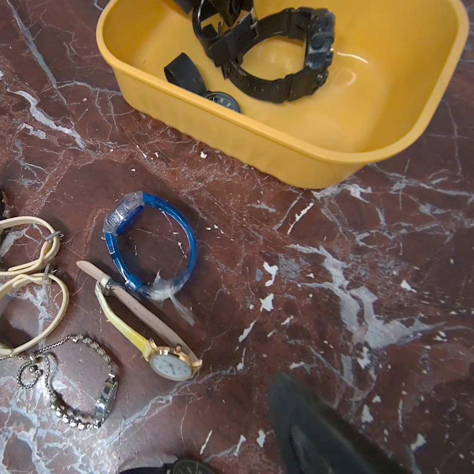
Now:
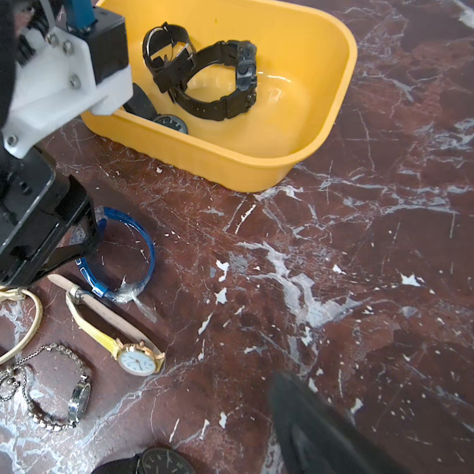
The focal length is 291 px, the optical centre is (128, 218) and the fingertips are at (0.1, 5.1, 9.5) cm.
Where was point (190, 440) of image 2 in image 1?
[223, 455]
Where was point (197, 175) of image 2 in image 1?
[247, 164]
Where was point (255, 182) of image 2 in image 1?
[316, 178]
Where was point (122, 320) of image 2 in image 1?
[155, 318]
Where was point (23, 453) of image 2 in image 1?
[43, 445]
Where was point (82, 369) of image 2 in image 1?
[109, 366]
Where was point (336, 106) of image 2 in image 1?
[436, 98]
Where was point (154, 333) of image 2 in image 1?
[190, 335]
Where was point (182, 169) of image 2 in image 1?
[231, 155]
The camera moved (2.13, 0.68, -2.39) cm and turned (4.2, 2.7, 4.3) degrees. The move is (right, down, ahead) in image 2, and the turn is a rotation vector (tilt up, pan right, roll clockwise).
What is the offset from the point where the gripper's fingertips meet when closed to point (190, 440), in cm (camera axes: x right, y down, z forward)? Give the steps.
In image 1: (223, 455)
Lens distortion: small
With the camera's turn undone = (223, 455) rotated by (-4.2, -2.7, -4.3) degrees = (233, 481)
Parallax in x = 233 - 190 = 43 px
Pixels from centre = 233 - 128 = 105 px
Depth = (focal length * move right - pixels from centre * move ahead) / parallax = (291 * 2.13 - 105 * (-2.39)) / 43 = (619.83 - (-250.95)) / 43 = 870.78 / 43 = 20.3 cm
Right of the camera ≈ 4.3 cm
Down from the camera ≈ 14.5 cm
Offset = (right, down, depth) - fingertips = (4.3, 14.5, 20.3) - (0.1, 5.1, 9.5) = (4.2, 9.4, 10.8) cm
Is that point where the fingertips would close? no
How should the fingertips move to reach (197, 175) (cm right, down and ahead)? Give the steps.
In image 1: (247, 164)
Lens distortion: small
With the camera's turn undone = (247, 164) rotated by (-4.2, -2.7, -4.3) degrees = (227, 179)
Parallax in x = 227 - 197 = 30 px
Pixels from centre = 227 - 128 = 99 px
Depth = (focal length * move right - pixels from centre * move ahead) / parallax = (291 * 2.13 - 99 * (-2.39)) / 30 = (619.83 - (-236.61)) / 30 = 856.44 / 30 = 28.5 cm
Right of the camera ≈ 6.8 cm
Down from the camera ≈ -3.9 cm
Offset = (right, down, depth) - fingertips = (6.8, -3.9, 28.5) - (0.1, 5.1, 9.5) = (6.7, -9.0, 19.0) cm
Is that point where the fingertips would close? no
